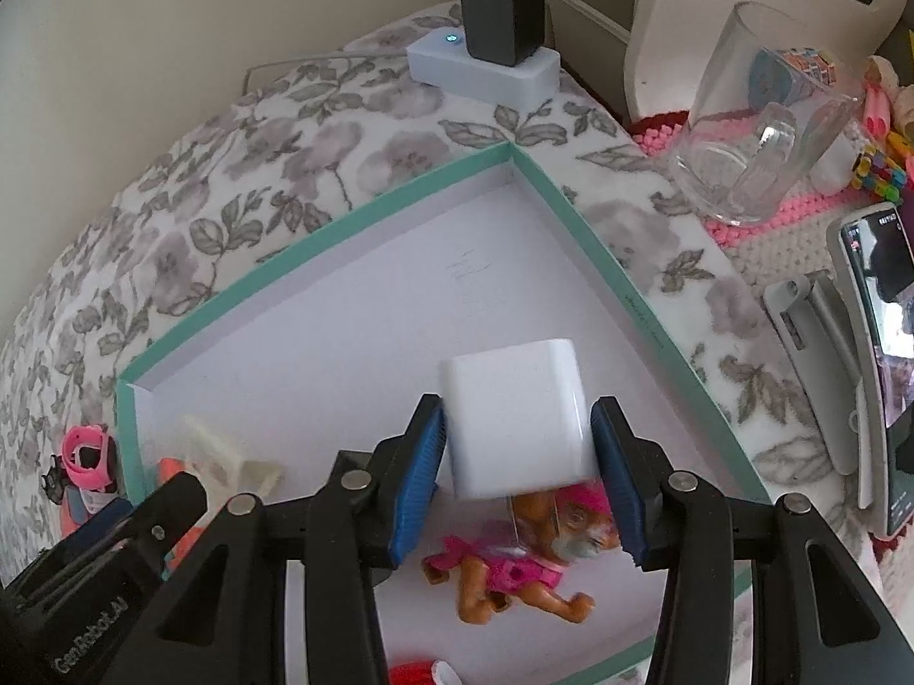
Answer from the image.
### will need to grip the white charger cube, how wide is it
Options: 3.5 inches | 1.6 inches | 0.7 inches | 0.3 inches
1.6 inches

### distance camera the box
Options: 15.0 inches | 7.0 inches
7.0 inches

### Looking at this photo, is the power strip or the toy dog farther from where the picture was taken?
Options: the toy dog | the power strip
the power strip

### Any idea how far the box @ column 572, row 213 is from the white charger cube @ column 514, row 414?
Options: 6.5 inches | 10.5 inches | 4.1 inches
4.1 inches

